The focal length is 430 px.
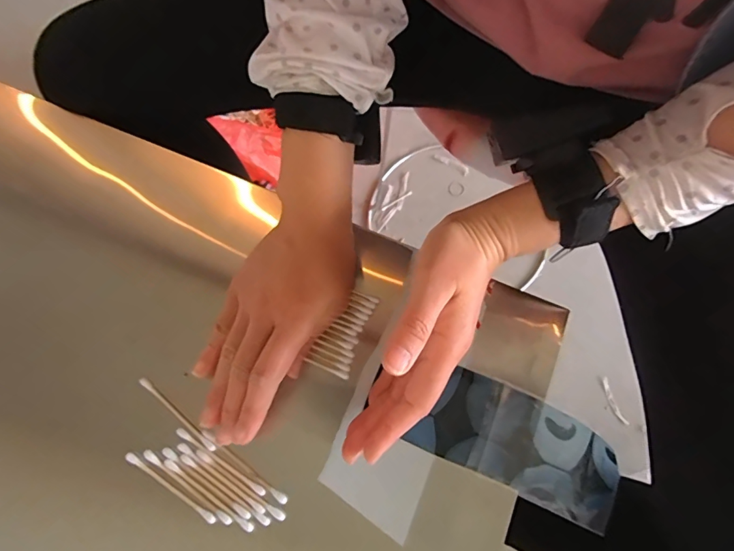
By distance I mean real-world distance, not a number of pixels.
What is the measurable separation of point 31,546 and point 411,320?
553mm

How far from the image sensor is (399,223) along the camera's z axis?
0.83 metres

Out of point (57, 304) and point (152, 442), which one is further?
point (152, 442)

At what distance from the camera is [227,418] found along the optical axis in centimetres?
27.5

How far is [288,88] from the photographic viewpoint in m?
0.27

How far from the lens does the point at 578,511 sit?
283mm

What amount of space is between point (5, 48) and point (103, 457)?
119.6cm

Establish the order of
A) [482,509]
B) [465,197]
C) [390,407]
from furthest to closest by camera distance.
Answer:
1. [465,197]
2. [482,509]
3. [390,407]

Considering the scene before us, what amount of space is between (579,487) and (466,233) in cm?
18.6

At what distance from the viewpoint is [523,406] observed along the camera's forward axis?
29.8 cm

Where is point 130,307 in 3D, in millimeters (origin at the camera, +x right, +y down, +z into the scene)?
(-295, 40, 542)

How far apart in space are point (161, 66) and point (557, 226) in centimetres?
39.6

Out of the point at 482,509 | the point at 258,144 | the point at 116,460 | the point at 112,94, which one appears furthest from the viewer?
the point at 258,144

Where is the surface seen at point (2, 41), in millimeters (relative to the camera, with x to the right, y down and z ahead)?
(-952, -612, 1134)

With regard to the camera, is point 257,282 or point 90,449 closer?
point 257,282

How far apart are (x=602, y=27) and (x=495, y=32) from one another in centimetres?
6.5

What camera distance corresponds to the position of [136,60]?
406 millimetres

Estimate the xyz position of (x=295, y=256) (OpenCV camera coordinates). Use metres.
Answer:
(-0.047, -0.012, 0.288)

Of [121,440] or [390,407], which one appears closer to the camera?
[390,407]

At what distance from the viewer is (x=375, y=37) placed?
0.27 m

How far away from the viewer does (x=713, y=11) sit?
24.6 centimetres

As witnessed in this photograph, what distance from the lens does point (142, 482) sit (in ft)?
1.76

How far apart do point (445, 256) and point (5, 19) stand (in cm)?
150.5
